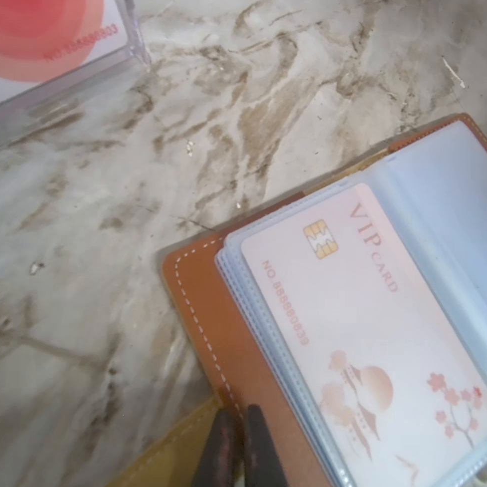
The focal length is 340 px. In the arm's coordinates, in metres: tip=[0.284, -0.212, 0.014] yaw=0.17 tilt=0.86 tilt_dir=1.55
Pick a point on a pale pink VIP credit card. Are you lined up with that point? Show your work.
Pale pink VIP credit card: at (408, 406)
Where the gripper would land if it went straight down: (230, 430)
Gap right in the image ≈ 0.054 m
Gap up in the image ≈ 0.005 m
Image right, in the arm's axes = (cos(yaw), sin(yaw)) = (cos(0.17), sin(0.17)) = (0.986, 0.169)
Image up, in the arm's axes = (-sin(yaw), cos(yaw)) = (-0.169, 0.986)
Move = gap right × image right + gap up × image up = 0.054 × (0.986, 0.169) + 0.005 × (-0.169, 0.986) = (0.052, 0.014) m
Goal = tip + move = (0.284, -0.212) + (0.052, 0.014) = (0.336, -0.198) m
Length of the move = √(0.052² + 0.014²) = 0.054 m
Lined up (within 0.02 m)? 0.054 ≥ 0.02, so no
